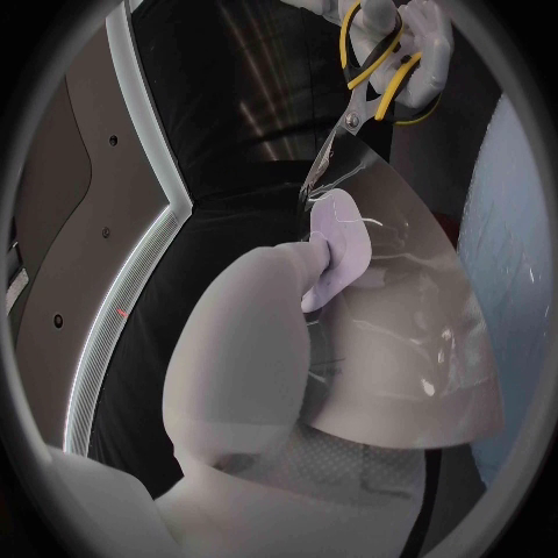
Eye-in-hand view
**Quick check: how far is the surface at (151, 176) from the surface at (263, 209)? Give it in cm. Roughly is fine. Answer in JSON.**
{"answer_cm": 100}

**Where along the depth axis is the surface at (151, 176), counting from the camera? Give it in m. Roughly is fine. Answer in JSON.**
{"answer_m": 0.94}

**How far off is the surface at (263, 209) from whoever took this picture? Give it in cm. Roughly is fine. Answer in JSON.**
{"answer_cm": 112}

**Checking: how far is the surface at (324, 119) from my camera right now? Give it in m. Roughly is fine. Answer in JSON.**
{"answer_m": 0.73}

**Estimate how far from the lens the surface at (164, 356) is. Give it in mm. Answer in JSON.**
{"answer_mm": 682}

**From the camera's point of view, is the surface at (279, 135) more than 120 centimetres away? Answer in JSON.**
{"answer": false}

